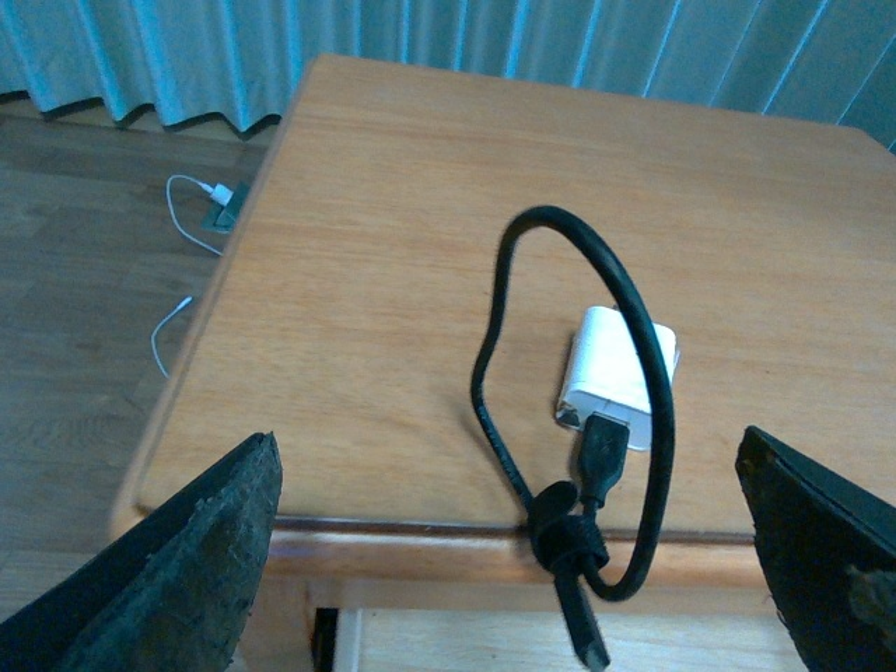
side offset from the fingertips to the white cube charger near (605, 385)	0.046 m to the right
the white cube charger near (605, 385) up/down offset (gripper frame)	0.039 m down
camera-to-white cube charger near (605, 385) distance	0.193 m
